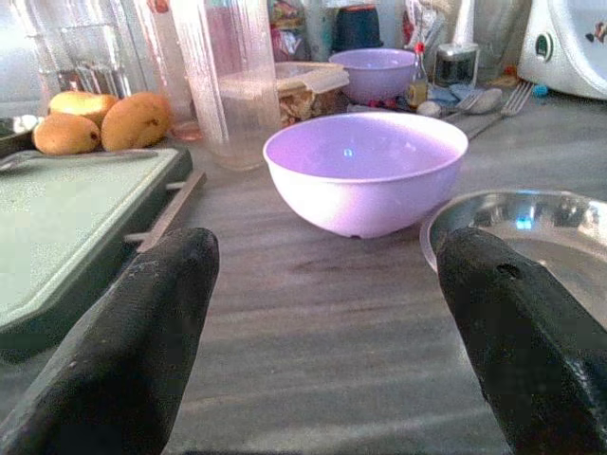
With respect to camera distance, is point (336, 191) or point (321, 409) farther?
point (336, 191)

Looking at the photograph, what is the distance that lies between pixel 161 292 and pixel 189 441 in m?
0.125

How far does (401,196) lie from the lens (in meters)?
0.222

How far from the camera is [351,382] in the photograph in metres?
0.179

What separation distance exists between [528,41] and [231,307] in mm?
595

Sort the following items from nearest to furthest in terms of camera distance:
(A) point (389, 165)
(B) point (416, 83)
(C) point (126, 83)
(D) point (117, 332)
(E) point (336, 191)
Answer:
(D) point (117, 332) < (E) point (336, 191) < (A) point (389, 165) < (B) point (416, 83) < (C) point (126, 83)

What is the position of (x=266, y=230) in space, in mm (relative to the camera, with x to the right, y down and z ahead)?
(-31, 1, 300)

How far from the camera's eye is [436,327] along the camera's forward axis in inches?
7.95

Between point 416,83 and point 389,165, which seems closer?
point 389,165

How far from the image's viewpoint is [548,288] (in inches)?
2.65

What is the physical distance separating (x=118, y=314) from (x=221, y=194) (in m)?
0.310

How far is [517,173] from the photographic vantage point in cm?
34.7

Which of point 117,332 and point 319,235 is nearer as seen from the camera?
point 117,332

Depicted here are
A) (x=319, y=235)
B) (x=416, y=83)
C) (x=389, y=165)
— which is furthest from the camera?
(x=416, y=83)

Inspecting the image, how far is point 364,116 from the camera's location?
0.327 m

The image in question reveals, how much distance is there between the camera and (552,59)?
19.82 inches

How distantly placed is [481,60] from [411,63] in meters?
0.214

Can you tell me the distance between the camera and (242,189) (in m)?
0.370

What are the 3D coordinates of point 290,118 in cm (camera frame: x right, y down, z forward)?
(-2.0, -14.1, 49.2)

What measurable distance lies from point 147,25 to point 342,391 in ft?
1.563

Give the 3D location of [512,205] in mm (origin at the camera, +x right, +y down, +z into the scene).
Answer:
(137, -16, 255)

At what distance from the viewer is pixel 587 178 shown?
0.328 m

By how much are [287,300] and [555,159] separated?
30.4 centimetres
